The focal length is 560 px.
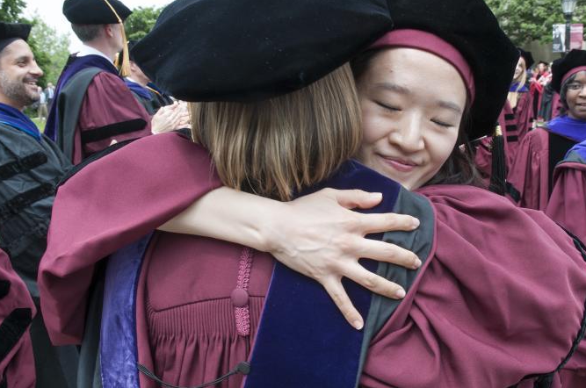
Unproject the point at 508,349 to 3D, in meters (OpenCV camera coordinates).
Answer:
(0.42, 0.30, 1.08)

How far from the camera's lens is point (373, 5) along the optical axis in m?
1.11

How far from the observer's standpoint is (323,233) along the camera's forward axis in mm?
1113

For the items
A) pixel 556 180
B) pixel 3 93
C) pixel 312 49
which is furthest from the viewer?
pixel 3 93

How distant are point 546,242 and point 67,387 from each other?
3299 millimetres

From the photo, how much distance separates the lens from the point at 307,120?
43.3 inches

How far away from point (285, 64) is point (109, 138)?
377 cm

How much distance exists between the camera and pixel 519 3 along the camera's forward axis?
82.3 ft

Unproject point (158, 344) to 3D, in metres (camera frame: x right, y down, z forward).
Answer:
(-0.28, 0.32, 1.20)

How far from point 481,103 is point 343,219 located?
60 centimetres

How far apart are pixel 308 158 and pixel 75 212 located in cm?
50

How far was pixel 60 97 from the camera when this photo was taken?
15.1 feet

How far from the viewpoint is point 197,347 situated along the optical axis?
3.82 ft

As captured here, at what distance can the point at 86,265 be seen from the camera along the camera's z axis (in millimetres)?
1138

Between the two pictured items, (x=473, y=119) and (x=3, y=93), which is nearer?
(x=473, y=119)

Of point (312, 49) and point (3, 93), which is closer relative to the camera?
point (312, 49)

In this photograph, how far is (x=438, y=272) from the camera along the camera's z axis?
112 centimetres

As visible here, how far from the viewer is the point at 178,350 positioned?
3.85ft

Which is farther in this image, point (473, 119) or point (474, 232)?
point (473, 119)

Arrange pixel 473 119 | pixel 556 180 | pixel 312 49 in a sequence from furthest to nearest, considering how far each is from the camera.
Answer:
pixel 556 180
pixel 473 119
pixel 312 49

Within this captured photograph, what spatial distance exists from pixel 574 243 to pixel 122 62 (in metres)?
4.95

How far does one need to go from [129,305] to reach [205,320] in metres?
0.17

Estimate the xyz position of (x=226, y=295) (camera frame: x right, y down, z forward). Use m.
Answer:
(-0.13, 0.20, 1.14)
